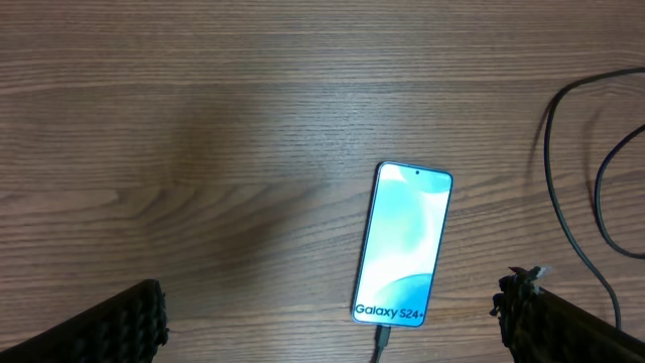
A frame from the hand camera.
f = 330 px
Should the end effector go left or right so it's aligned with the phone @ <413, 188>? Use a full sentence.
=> With respect to the fingers, the phone @ <413, 188> is located on the right.
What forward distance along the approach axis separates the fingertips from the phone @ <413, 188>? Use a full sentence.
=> Projected onto the approach axis, the distance from the fingertips to the phone @ <413, 188> comes to 0.205 metres.
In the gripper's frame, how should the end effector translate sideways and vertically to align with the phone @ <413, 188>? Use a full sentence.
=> The alignment correction needed for the phone @ <413, 188> in the gripper's own frame is 0.086 metres to the right and 0.069 metres down.
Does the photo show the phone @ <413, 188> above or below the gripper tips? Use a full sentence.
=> In the photo, the phone @ <413, 188> is above the gripper tips.
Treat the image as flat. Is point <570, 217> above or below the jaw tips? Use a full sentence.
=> In the image, point <570, 217> is above the jaw tips.
